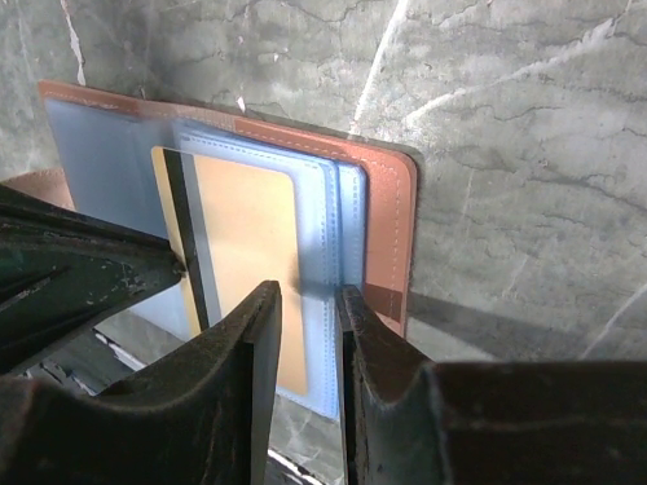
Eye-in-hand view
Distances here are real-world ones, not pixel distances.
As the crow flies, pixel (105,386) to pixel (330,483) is 19 cm.
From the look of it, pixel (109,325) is 29 cm from the camera.
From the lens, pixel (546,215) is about 11 cm away.
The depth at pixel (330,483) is 22 cm.
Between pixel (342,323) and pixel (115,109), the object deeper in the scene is pixel (115,109).
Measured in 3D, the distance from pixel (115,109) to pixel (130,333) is 14 cm.
